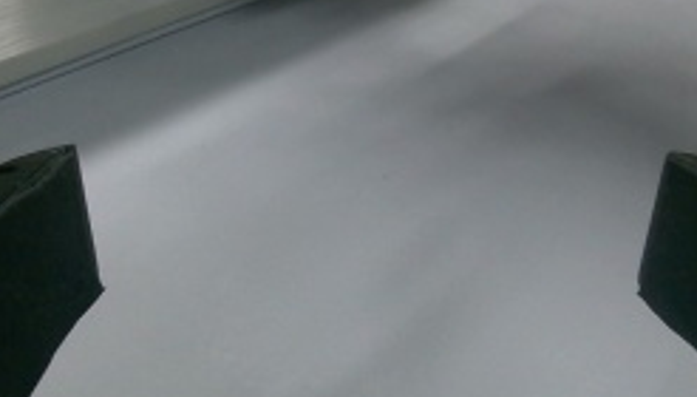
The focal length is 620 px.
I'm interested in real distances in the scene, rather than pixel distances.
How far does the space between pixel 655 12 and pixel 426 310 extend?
0.23 metres

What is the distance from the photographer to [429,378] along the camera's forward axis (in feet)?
0.52

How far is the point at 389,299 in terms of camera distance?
0.17 meters

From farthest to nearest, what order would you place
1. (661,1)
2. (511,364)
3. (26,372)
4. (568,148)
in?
(661,1) → (568,148) → (511,364) → (26,372)

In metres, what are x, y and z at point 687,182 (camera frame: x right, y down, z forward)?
(0.048, -0.002, 0.088)

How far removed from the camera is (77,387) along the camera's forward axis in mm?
147

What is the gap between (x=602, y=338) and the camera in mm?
175

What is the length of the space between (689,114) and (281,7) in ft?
0.58

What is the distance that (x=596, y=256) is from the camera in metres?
0.20

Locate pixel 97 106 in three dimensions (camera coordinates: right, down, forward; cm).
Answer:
(-9.0, -3.3, 21.6)

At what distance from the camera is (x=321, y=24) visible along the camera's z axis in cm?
27.0

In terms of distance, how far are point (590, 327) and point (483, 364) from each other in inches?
1.42

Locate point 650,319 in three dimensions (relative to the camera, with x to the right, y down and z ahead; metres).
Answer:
(0.087, 0.035, 0.182)

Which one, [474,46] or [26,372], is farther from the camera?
[474,46]

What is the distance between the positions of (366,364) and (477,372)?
0.096 feet

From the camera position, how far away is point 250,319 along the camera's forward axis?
0.543ft

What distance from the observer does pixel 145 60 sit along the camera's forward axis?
237mm

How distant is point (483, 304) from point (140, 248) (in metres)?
0.10

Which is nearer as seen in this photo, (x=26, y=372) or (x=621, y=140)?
(x=26, y=372)

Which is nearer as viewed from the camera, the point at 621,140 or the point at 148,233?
the point at 148,233

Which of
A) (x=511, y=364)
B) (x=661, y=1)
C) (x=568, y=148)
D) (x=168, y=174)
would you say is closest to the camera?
(x=511, y=364)

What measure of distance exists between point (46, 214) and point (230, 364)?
0.09 meters

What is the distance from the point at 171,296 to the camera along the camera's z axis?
0.17 meters
